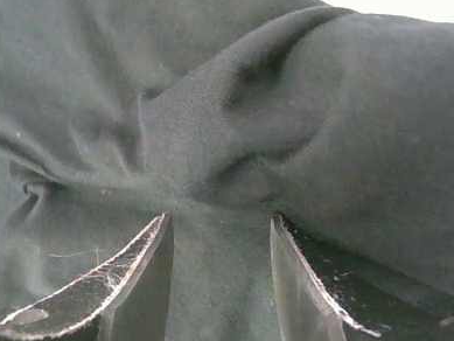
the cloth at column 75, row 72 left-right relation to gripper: left
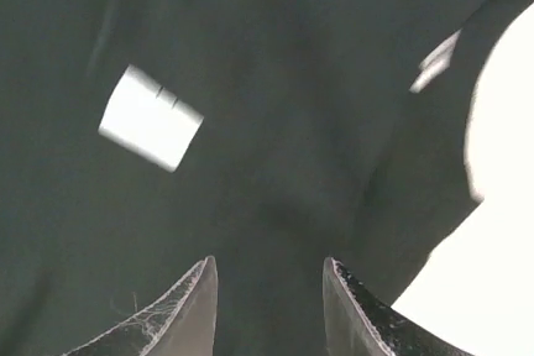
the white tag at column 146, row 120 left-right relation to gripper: left
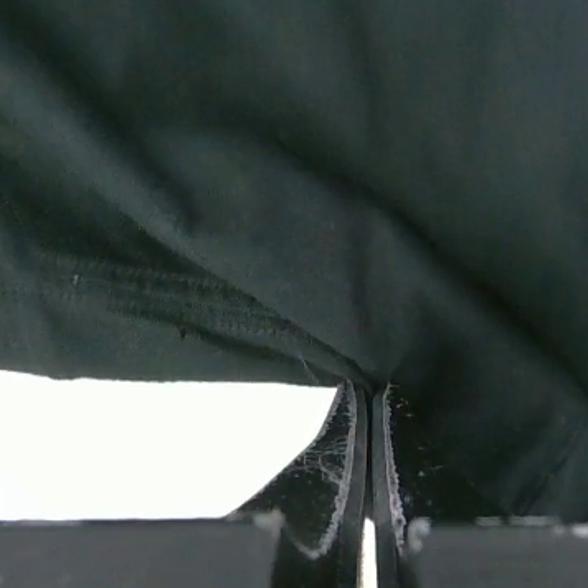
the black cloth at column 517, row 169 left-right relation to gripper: right
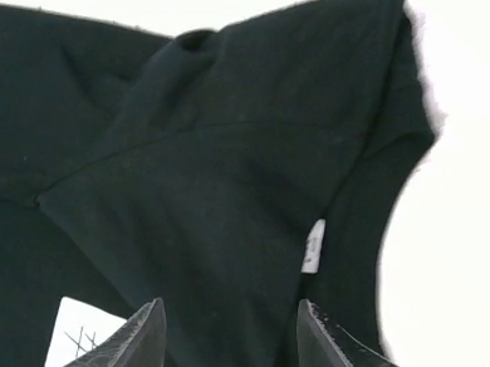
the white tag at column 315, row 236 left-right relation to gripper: right
